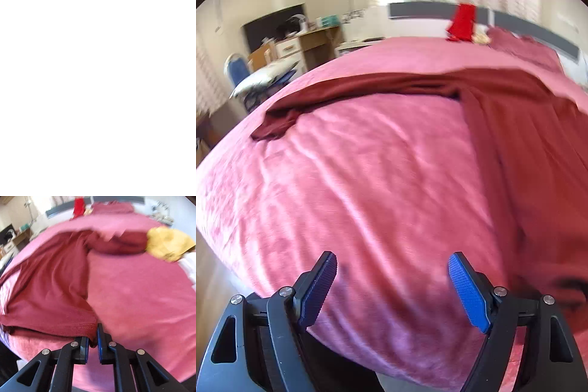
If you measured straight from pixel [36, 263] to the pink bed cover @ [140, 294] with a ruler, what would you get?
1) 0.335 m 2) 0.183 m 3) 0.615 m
1) 0.335 m
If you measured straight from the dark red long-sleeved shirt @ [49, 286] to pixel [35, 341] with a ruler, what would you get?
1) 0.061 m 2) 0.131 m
2) 0.131 m
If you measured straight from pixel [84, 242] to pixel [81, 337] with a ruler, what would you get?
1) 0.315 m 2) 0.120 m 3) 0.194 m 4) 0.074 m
1) 0.315 m
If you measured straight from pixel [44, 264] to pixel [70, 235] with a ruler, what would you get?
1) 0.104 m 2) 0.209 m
2) 0.209 m
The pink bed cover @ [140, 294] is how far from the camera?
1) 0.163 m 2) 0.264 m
1) 0.163 m
